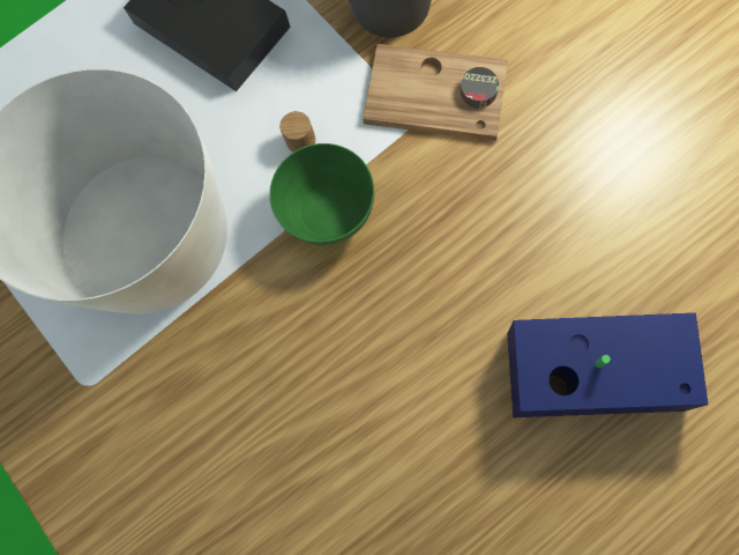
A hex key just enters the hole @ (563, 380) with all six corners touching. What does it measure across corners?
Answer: 2.5 cm.
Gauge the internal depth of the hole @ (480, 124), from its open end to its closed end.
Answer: 0.5 cm.
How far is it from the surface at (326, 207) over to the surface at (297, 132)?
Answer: 7.6 cm.
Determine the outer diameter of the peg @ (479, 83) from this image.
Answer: 3.6 cm.
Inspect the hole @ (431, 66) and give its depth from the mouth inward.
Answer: 1.0 cm.
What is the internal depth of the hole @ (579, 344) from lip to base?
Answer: 0.3 cm.
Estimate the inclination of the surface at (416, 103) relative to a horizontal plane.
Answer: 0 deg.
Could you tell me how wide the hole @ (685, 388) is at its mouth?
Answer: 0.9 cm.
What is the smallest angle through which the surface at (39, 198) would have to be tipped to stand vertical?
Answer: 9 deg.
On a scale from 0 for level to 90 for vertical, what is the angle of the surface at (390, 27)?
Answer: 83 deg.
